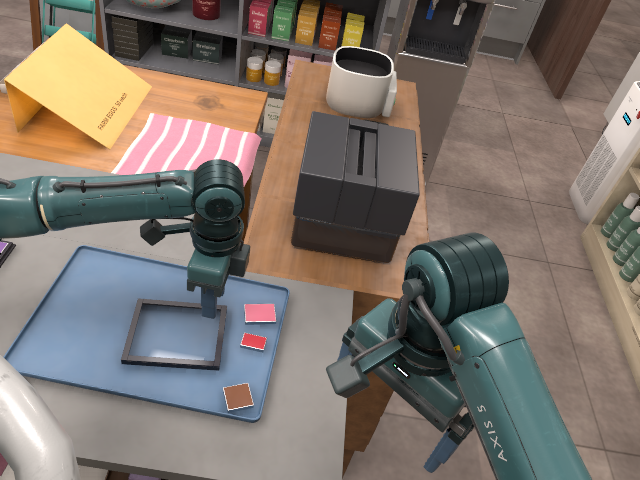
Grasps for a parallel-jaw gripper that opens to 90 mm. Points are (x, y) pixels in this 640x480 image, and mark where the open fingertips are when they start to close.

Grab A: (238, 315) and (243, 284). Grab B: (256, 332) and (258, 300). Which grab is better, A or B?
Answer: B

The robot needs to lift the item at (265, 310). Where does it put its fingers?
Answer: [[259, 302], [261, 329]]

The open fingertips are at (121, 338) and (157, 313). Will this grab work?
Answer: No

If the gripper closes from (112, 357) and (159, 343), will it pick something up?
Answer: Yes

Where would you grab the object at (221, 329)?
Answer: [[123, 330], [152, 332]]

